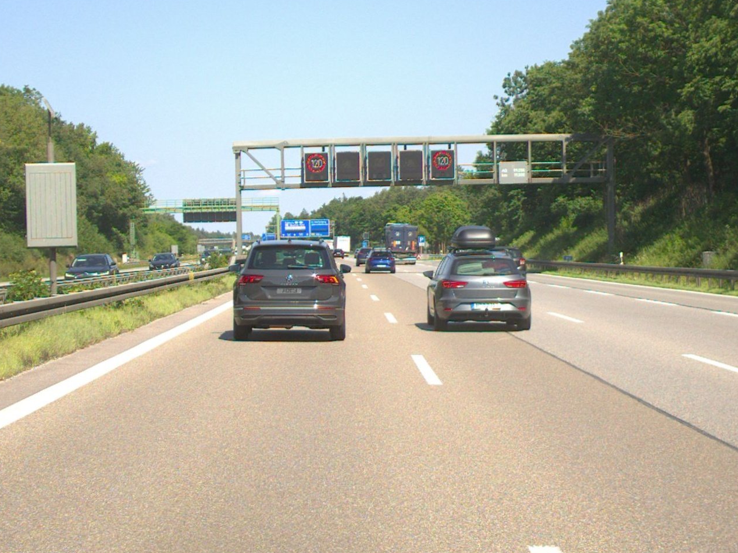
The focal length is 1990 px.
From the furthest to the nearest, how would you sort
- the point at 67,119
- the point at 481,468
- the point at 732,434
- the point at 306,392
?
1. the point at 67,119
2. the point at 306,392
3. the point at 732,434
4. the point at 481,468

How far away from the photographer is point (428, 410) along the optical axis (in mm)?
18554

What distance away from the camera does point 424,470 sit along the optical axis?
1355cm

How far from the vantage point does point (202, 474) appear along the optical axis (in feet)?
43.9

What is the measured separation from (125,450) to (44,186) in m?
25.8

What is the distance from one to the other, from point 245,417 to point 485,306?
1662cm

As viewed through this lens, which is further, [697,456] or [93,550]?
[697,456]

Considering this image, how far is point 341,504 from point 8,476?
8.27ft

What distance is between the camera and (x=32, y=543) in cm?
1015

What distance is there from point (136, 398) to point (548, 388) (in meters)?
4.46

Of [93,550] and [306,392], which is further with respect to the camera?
[306,392]

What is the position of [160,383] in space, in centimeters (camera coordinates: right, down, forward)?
(-229, 117, 2186)

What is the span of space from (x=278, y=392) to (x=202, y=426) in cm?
405

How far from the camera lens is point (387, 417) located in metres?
17.7

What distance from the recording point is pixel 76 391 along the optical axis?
20.5 meters

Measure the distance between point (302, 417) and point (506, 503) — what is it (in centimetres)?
601

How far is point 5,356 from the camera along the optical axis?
21942 mm

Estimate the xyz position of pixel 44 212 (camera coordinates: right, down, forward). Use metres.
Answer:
(-6.53, -1.27, 40.04)

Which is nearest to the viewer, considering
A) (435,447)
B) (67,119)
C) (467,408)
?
(435,447)

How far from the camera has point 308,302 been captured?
2972 centimetres

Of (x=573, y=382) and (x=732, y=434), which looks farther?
(x=573, y=382)

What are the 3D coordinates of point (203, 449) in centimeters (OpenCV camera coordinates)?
(-124, 129, 1493)

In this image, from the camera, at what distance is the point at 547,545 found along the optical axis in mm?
10197
